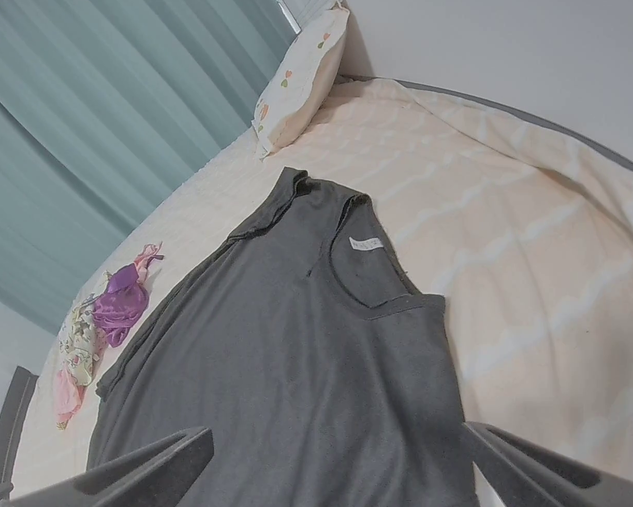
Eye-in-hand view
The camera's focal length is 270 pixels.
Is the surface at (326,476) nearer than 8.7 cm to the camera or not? No
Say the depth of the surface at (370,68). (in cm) Roughly 62.1 cm from the viewpoint.
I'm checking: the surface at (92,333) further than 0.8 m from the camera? No
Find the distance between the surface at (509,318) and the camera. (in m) Somewhere near 0.151 m.
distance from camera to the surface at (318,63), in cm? Approximately 56.1 cm.
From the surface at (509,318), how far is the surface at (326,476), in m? They're about 0.163 m apart.
